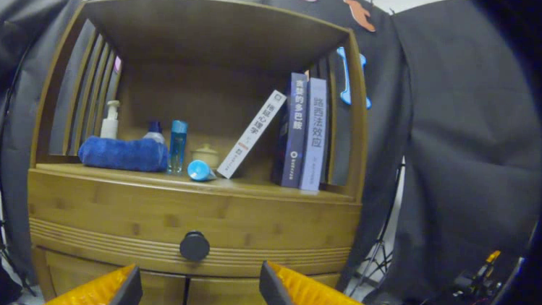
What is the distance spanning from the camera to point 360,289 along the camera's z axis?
44.83 inches

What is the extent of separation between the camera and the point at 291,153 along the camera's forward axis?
18.67 inches

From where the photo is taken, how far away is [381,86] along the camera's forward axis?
38.32 inches

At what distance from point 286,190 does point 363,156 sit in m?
0.15

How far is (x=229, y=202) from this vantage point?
30.1 centimetres

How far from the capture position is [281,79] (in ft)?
2.47

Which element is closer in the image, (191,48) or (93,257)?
(93,257)

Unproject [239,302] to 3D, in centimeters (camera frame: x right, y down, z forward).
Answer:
(-3.1, 25.5, 28.6)

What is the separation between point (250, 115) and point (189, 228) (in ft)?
1.63

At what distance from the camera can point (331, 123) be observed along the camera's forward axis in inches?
19.81

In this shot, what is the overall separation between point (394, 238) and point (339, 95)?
2.851ft

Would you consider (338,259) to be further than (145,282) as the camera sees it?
Yes

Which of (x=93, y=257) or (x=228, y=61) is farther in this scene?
(x=228, y=61)

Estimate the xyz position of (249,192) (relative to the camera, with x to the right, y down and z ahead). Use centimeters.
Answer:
(-2.9, 6.4, 32.5)

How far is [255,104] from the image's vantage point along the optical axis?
71.7 centimetres

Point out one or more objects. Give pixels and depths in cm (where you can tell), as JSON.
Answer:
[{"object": "tall blue bottle", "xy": [178, 145], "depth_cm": 55.8}, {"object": "folded blue towel", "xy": [124, 154], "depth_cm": 36.0}, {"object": "white book", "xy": [252, 134], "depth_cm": 51.9}, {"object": "countertop", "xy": [242, 186]}, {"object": "little pale lidded jar", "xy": [208, 155], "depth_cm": 55.1}, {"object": "wooden cabinet", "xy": [111, 211], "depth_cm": 24.5}]

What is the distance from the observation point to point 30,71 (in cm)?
42.4

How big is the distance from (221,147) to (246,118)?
0.12 metres
